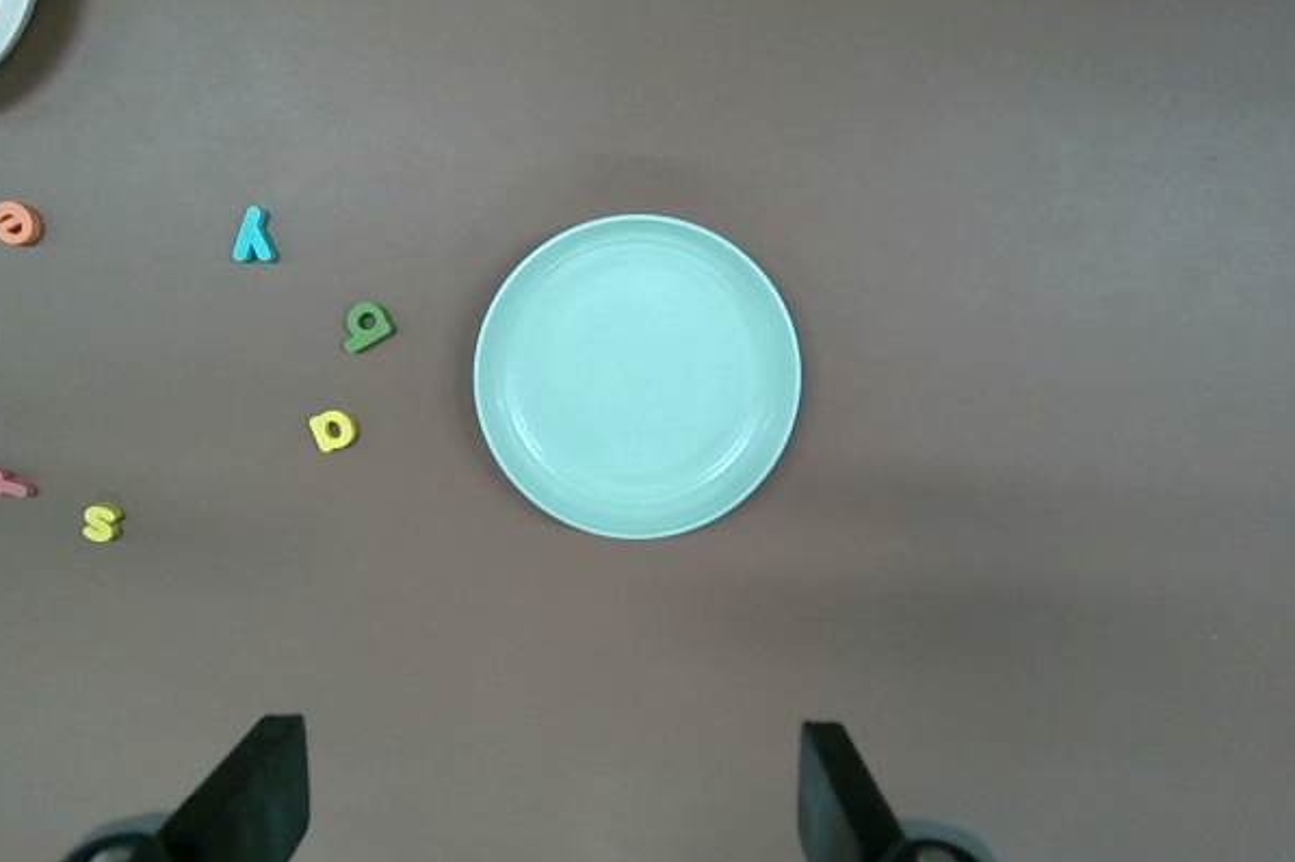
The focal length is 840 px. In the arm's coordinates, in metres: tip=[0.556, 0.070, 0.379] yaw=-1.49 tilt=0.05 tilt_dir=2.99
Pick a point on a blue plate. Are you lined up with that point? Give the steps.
Blue plate: at (637, 349)
Going straight down, the gripper lands at: (600, 430)
Error right in the image ≈ 0.024 m
Error up in the image ≈ 0.051 m
Image right, in the arm's axes = (cos(yaw), sin(yaw)) = (cos(-1.49), sin(-1.49)) = (0.081, -0.997)
Image up, in the arm's axes = (-sin(yaw), cos(yaw)) = (0.997, 0.081)
Move = error right × image right + error up × image up = 0.024 × (0.081, -0.997) + 0.051 × (0.997, 0.081) = (0.053, -0.020) m
New position = tip + move = (0.556, 0.070) + (0.053, -0.020) = (0.609, 0.050) m
Length of the move = √(0.053² + (-0.020)²) = 0.057 m
Lined up (within 0.02 m)? 0.057 ≥ 0.02, so no
